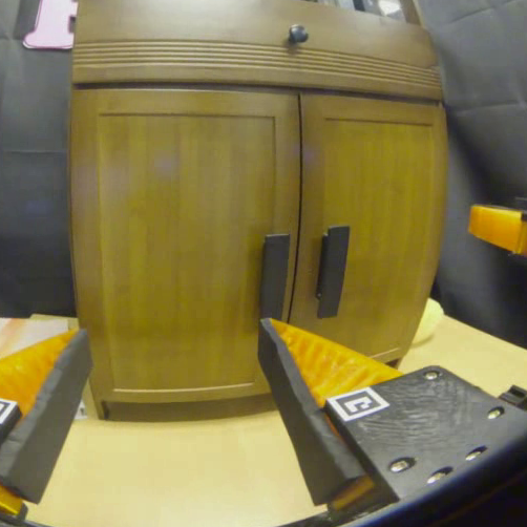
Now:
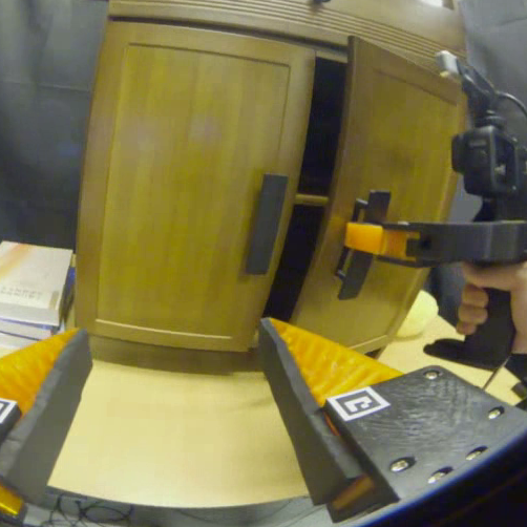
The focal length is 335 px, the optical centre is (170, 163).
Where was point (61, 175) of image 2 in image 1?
[41, 243]
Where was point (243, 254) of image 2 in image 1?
[252, 306]
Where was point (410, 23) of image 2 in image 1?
[381, 48]
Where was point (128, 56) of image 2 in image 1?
[102, 126]
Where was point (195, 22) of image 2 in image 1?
[168, 79]
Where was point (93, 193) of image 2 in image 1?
[90, 273]
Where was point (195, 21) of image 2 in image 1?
[168, 78]
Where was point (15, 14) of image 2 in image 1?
out of view
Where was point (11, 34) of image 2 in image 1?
out of view
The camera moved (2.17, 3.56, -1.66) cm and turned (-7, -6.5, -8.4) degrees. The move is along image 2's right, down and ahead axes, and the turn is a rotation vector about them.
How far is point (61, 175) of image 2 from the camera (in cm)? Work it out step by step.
Same point in image 1: (41, 243)
Lens distortion: too large to triangulate
Depth by eye ≈ 65.6 cm
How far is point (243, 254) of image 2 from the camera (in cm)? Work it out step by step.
Same point in image 1: (252, 306)
Lens distortion: too large to triangulate
Depth by eye ≈ 31.9 cm
